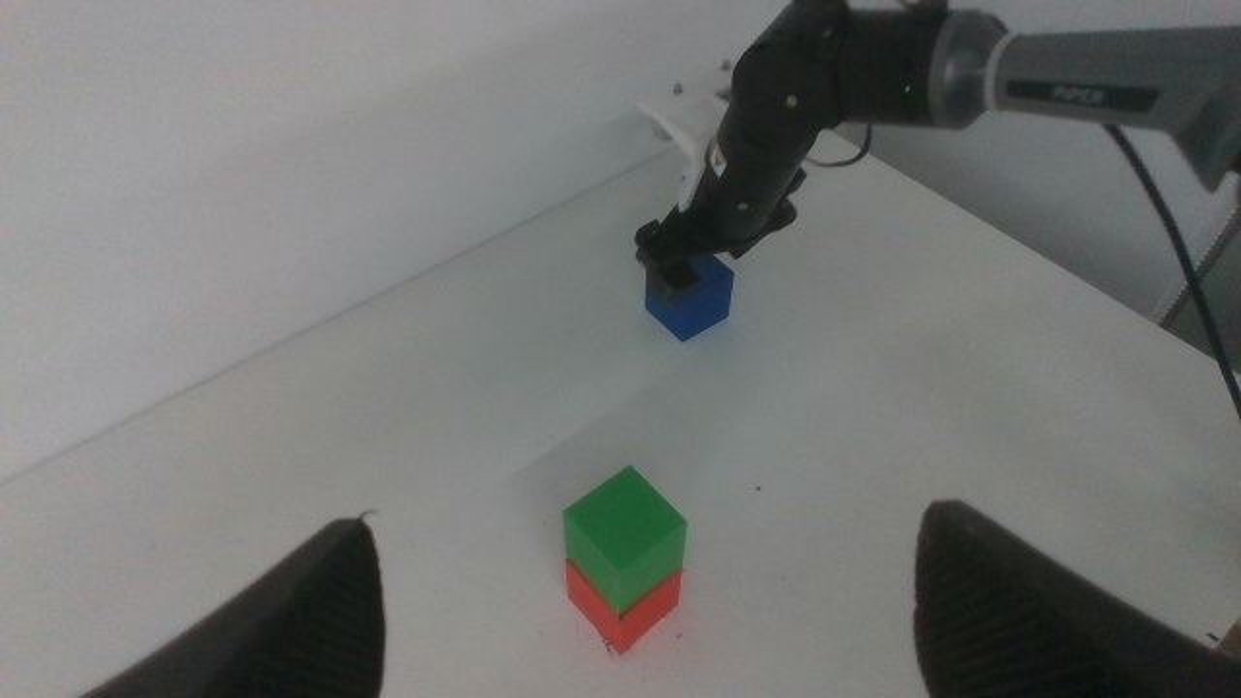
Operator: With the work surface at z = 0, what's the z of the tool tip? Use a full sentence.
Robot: The fingertips are 0.421 metres off the work surface.
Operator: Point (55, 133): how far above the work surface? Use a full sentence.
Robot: Relative to the work surface, the height of point (55, 133) is 0.232 metres.
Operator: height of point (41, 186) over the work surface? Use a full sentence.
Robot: Point (41, 186) is 0.203 metres above the work surface.
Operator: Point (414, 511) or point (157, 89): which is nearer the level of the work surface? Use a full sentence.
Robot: Of point (414, 511) and point (157, 89), point (414, 511) is lower.
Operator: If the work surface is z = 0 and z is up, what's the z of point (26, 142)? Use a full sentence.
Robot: Point (26, 142) is 0.233 metres above the work surface.
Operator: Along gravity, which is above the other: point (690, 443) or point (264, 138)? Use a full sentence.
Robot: Of point (690, 443) and point (264, 138), point (264, 138) is higher.
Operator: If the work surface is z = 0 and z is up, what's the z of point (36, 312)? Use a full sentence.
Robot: Measured up from the work surface, point (36, 312) is at 0.120 metres.
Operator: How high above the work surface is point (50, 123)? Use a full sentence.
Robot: Measured up from the work surface, point (50, 123) is at 0.238 metres.
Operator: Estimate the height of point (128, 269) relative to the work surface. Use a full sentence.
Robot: Measured up from the work surface, point (128, 269) is at 0.122 metres.
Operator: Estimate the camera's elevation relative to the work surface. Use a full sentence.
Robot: The lens's height over the work surface is 0.530 metres.
